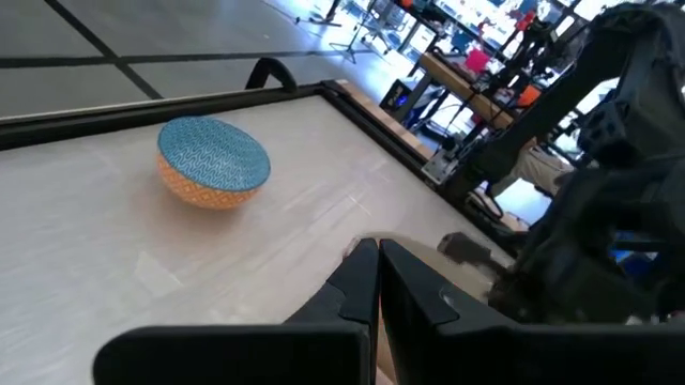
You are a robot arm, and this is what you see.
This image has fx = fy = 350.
### The point at x=373, y=117 vs the light blue bowl at x=214, y=159: how much deeper into the scene is the first? [centimeters] Answer in a sentence.
Seen from the camera, the point at x=373, y=117 lies further off than the light blue bowl at x=214, y=159 by about 37.6 cm.

### What's the z-distance of the point at x=143, y=66 from the camera? [centimeters] Answer in a sentence.
Measured from the camera, the point at x=143, y=66 is 162.3 cm away.

### Which object has the greater depth, the point at x=81, y=278 or the point at x=371, y=208? Answer in a sentence.
Of the pair the point at x=81, y=278 and the point at x=371, y=208, the one farther out is the point at x=371, y=208.

### I want to know how far the point at x=423, y=234 is from the camera. [centimeters] Answer in a sentence.
The point at x=423, y=234 sits 58.9 cm from the camera.

### camera to the point at x=428, y=231 distance pls
[centimeters] Answer in a sentence.
The point at x=428, y=231 lies at roughly 60.3 cm from the camera.

### From where this photo was taken, how far away is the point at x=81, y=95? [centimeters] Answer in a sentence.
The scene depth at the point at x=81, y=95 is 129.6 cm.

